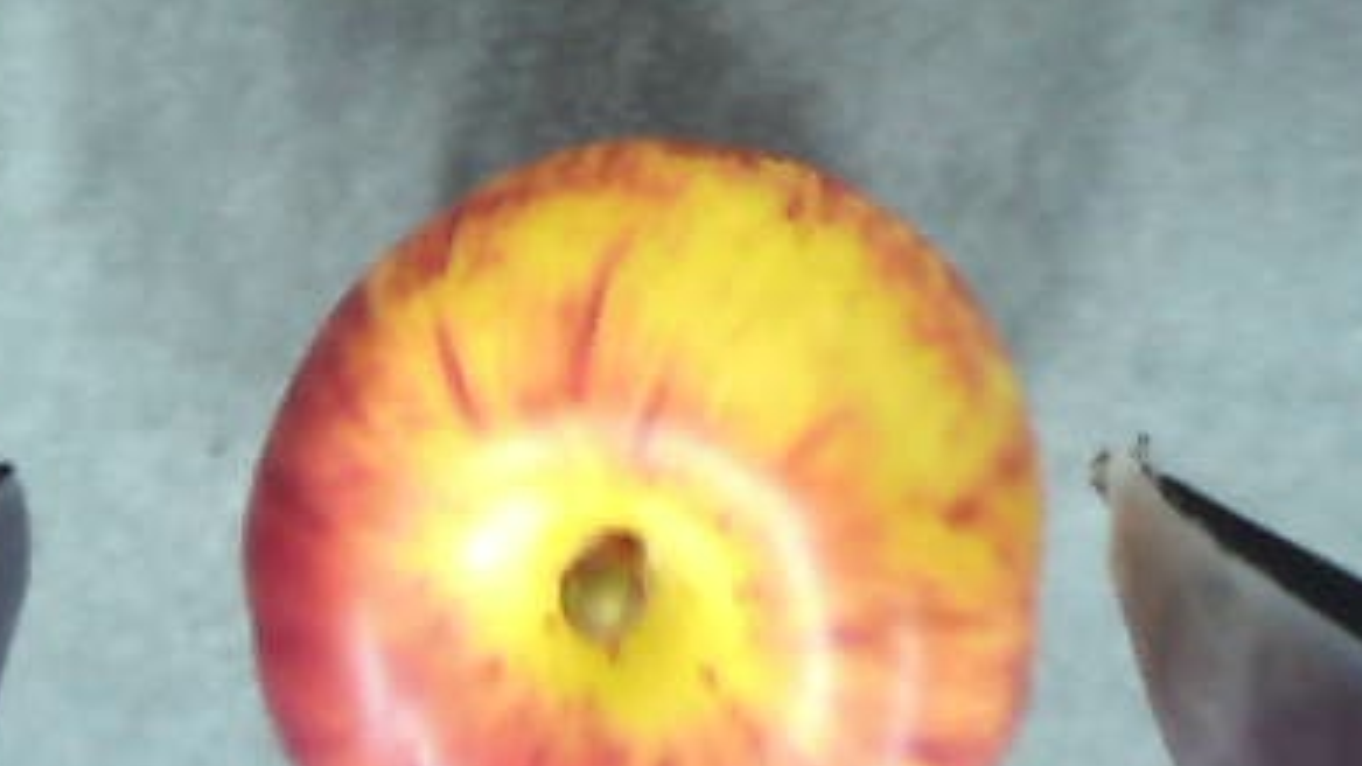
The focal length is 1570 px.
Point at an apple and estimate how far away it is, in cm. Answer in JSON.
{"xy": [642, 547], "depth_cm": 12.5}
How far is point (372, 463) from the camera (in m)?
0.125
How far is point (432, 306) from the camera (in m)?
0.127
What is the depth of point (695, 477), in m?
0.120
